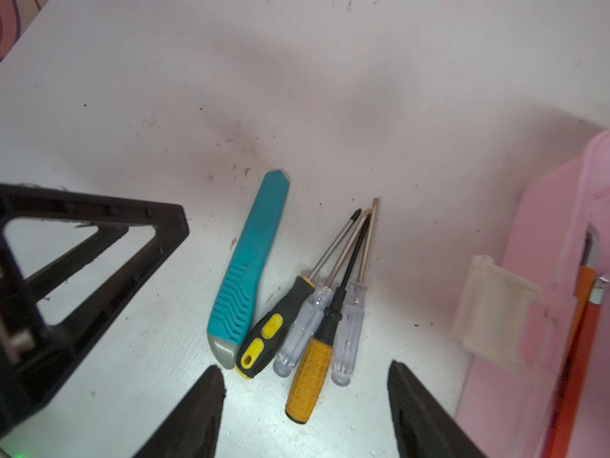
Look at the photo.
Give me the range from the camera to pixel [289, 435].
21.7 centimeters.
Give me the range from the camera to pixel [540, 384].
15.0 centimeters.
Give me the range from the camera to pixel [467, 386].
21.1 centimeters.
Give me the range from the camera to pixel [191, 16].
28.8 centimeters.
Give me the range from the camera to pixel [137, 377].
23.0 centimeters.
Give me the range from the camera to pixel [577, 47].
25.9 centimeters.
